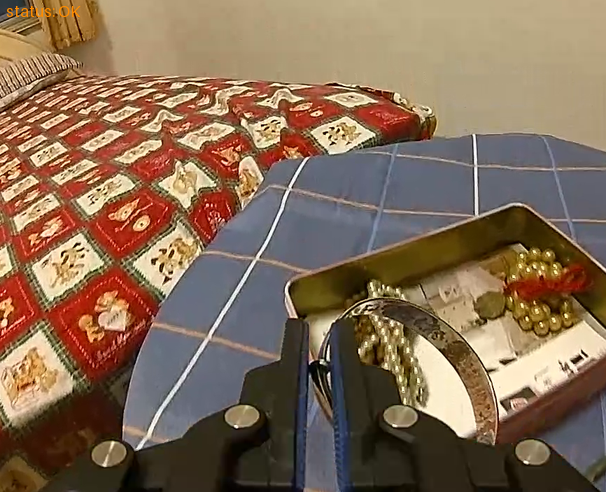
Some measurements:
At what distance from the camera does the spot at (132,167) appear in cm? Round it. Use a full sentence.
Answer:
The distance from the camera to the spot at (132,167) is 57 cm.
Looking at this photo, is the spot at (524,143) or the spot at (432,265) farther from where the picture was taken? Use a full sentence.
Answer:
Between the spot at (432,265) and the spot at (524,143), the one that lies farther from the camera is the spot at (524,143).
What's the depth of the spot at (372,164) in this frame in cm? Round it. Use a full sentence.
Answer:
The camera is separated from the spot at (372,164) by 46 cm.
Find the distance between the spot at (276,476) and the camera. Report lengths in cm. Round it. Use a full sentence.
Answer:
The scene depth at the spot at (276,476) is 7 cm.
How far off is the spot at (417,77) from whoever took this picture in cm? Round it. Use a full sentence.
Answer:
The spot at (417,77) is at a depth of 149 cm.
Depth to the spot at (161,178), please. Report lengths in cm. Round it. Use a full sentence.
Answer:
The spot at (161,178) sits 52 cm from the camera.
